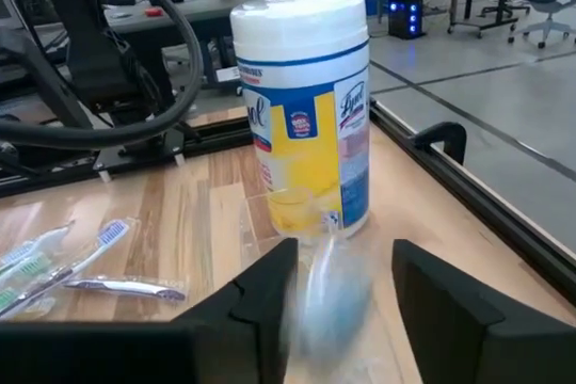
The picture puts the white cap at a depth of 24 cm.
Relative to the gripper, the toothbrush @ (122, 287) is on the left.
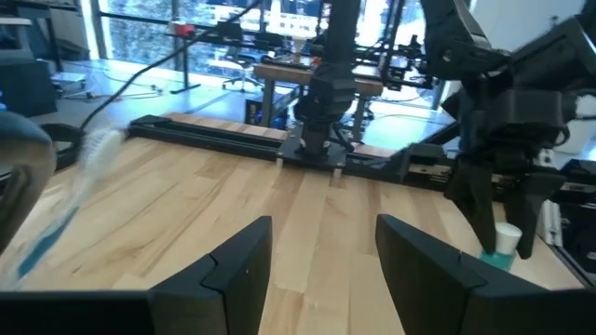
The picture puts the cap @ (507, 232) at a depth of 26 cm.
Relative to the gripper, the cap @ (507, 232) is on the right.
